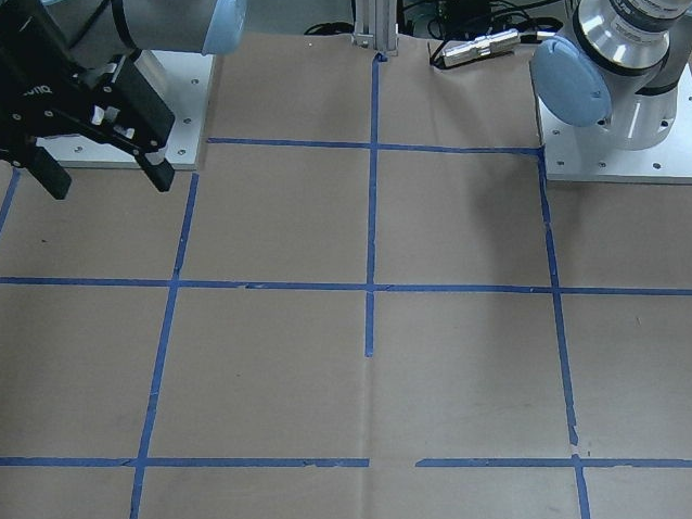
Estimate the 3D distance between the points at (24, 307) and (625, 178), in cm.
81.9
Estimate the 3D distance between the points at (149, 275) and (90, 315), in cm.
8.6
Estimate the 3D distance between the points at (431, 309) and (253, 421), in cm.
25.8
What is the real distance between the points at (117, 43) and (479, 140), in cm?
49.6
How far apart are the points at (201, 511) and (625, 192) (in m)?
0.71
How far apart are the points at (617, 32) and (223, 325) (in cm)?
57.2
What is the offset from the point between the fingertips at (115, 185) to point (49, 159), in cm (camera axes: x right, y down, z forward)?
-4.6, -1.8, -0.9
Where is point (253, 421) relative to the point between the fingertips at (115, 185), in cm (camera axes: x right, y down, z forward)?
3.8, 20.9, 29.4
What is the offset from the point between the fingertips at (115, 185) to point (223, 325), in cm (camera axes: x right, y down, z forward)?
-1.3, 9.5, 35.7
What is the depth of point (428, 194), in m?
1.05
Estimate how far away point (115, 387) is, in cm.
88.7
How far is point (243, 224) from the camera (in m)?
1.01
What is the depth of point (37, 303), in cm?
94.0
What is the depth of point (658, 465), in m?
0.87
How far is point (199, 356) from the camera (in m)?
0.91
